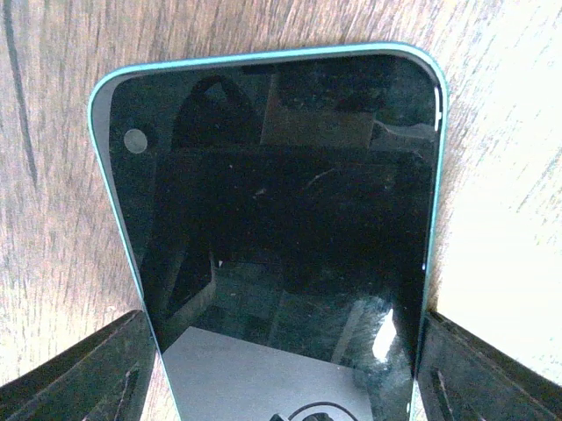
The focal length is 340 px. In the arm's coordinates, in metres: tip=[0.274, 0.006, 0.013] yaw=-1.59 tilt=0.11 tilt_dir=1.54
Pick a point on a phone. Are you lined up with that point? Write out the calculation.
Phone: at (272, 177)
Going straight down, the gripper lands at: (284, 333)
Offset right in the image: about -0.003 m
Offset up in the image: about 0.046 m
Image right, in the arm's axes = (cos(yaw), sin(yaw)) = (cos(-1.59), sin(-1.59)) = (-0.019, -1.000)
Image up, in the arm's axes = (-sin(yaw), cos(yaw)) = (1.000, -0.019)
Move = offset right * image right + offset up * image up = -0.003 * (-0.019, -1.000) + 0.046 * (1.000, -0.019) = (0.046, 0.002) m
New position = tip + move = (0.274, 0.006) + (0.046, 0.002) = (0.320, 0.008) m
Length of the move = sqrt(0.046^2 + 0.002^2) = 0.046 m
Lined up (within 0.02 m)? 0.046 >= 0.02, so no
